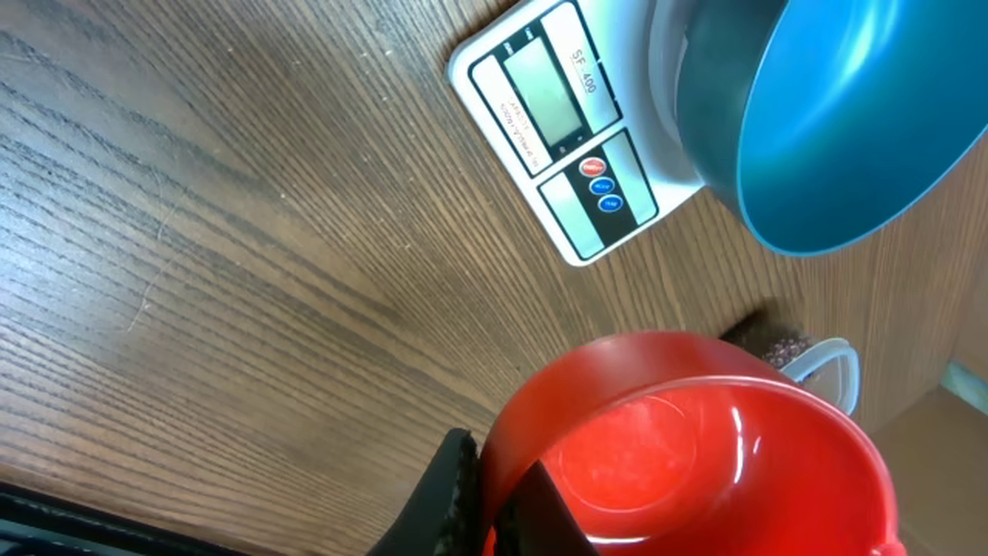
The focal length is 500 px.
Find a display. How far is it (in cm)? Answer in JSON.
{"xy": [541, 85], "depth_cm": 23.2}
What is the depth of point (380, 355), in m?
0.306
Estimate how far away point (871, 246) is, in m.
0.474
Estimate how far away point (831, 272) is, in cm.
47.1
